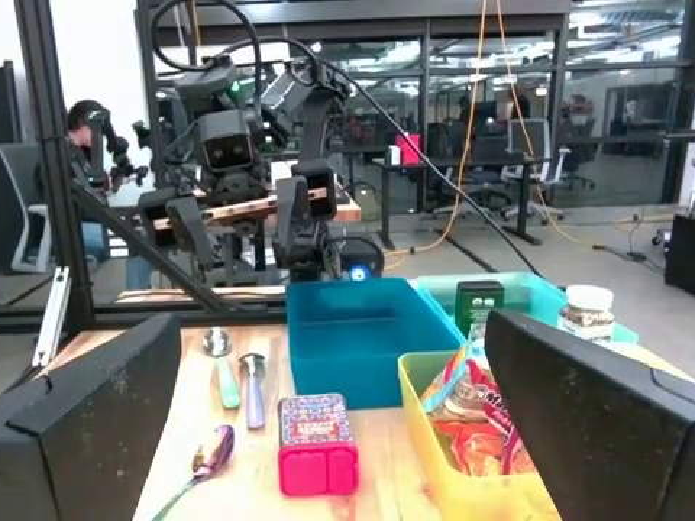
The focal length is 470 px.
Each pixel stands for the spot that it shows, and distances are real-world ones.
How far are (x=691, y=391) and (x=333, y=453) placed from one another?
0.346m

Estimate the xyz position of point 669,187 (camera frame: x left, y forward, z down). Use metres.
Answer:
(-3.362, 5.268, -0.771)

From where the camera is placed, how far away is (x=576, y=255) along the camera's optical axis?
4016 millimetres

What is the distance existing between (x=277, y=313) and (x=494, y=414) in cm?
42.9

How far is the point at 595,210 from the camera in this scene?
523.0 centimetres

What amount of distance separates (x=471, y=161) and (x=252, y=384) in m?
4.374

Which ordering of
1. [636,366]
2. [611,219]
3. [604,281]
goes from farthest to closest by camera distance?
[611,219], [604,281], [636,366]

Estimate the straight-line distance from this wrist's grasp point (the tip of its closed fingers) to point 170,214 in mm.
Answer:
361

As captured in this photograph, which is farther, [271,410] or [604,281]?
[604,281]

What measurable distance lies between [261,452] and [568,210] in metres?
5.436

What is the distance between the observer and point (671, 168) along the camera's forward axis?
524.1 centimetres

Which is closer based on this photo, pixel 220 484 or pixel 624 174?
pixel 220 484

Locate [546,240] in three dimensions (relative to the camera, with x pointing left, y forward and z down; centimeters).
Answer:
(-177.9, 444.4, -17.9)

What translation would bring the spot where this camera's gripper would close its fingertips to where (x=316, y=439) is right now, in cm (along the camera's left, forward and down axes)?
(2.7, 28.7, 13.3)

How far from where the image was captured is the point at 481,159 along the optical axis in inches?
182.49

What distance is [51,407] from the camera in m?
0.061

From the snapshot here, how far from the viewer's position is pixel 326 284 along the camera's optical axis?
72.8cm

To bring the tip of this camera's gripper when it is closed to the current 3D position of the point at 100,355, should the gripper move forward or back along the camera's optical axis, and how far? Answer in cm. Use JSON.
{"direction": "back", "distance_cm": 3.1}

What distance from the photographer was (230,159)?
1.441 feet

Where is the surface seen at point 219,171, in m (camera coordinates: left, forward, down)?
(0.124, 0.444, -0.086)

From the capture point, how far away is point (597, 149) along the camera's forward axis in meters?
5.168

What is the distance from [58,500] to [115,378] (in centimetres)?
1.9

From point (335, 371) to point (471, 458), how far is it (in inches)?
6.20

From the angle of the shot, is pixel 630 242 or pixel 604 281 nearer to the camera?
pixel 604 281

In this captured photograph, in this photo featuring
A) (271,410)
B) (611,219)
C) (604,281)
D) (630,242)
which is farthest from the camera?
(611,219)

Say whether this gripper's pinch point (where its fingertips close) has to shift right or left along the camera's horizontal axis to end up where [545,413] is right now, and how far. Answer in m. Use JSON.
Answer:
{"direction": "right", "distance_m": 0.037}

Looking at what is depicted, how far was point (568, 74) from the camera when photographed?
4.874 meters
